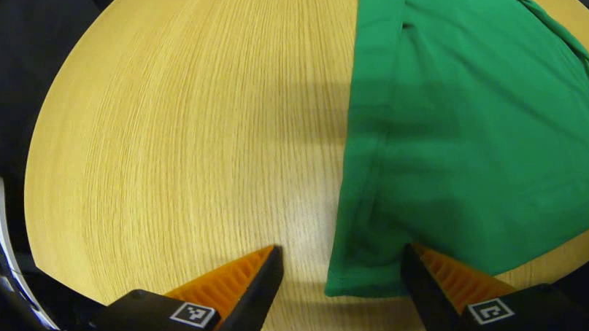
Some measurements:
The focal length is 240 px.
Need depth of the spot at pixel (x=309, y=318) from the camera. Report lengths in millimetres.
125 mm.

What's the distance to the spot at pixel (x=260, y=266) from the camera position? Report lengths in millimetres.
114 mm.

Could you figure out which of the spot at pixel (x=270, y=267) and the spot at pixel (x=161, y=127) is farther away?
The spot at pixel (x=161, y=127).

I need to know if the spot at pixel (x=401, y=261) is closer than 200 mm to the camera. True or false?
True.

